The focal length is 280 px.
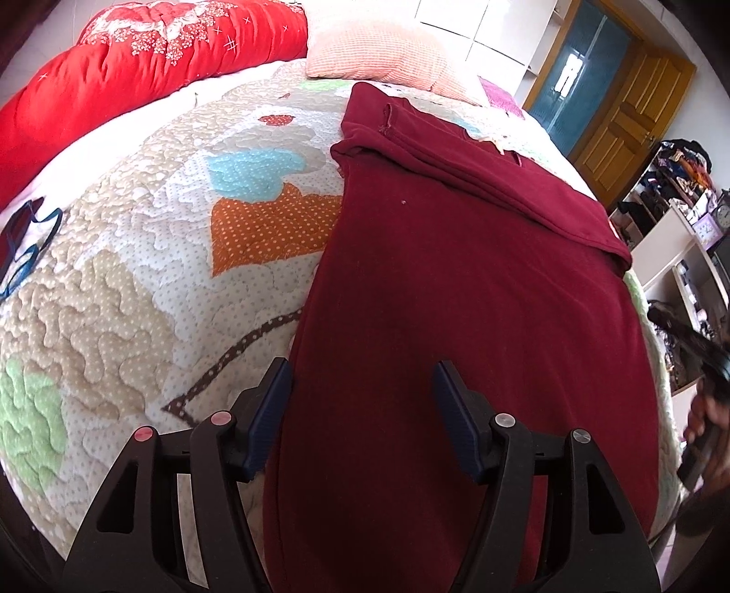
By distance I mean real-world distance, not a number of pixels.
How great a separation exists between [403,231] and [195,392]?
0.156 meters

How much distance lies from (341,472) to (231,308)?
99 millimetres

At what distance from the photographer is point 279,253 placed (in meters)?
0.162

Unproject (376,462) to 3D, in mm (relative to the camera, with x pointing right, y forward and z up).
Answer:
(6, 105, -70)

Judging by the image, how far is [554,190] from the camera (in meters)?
0.289

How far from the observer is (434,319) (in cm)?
14.9

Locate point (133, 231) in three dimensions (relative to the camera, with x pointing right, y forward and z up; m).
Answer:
(-0.161, 0.146, 0.048)

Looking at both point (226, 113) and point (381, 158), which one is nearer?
point (381, 158)

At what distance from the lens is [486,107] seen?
0.483 meters

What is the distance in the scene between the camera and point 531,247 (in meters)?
0.220

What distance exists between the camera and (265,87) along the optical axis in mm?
348

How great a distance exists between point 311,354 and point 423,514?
0.091 metres

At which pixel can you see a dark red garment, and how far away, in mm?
(456, 283), 168 mm

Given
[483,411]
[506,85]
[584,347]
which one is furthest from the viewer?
[506,85]

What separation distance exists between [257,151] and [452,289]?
21.7cm

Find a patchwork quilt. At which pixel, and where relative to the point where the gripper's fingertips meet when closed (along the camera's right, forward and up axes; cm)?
(136, 283), offset (-13.5, -0.2, 4.4)

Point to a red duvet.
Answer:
[136,59]

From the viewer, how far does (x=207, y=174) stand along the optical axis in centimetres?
20.0

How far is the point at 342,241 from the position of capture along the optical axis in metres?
0.168

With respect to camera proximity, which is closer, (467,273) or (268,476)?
(268,476)
